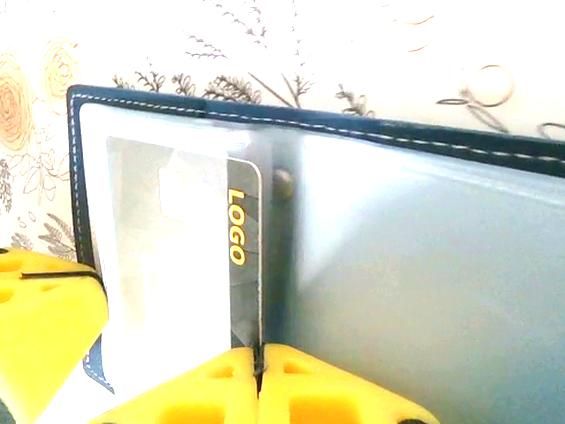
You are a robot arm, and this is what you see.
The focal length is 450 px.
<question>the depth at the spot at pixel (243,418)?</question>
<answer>64 millimetres.</answer>
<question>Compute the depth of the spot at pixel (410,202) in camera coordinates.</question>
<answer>81 millimetres.</answer>
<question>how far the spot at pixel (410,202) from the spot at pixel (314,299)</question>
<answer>31 millimetres.</answer>
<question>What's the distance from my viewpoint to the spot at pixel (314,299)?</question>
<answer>98 millimetres.</answer>
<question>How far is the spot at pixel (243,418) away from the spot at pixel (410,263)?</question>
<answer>40 millimetres.</answer>
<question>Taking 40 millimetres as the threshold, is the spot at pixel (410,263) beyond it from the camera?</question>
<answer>Yep.</answer>
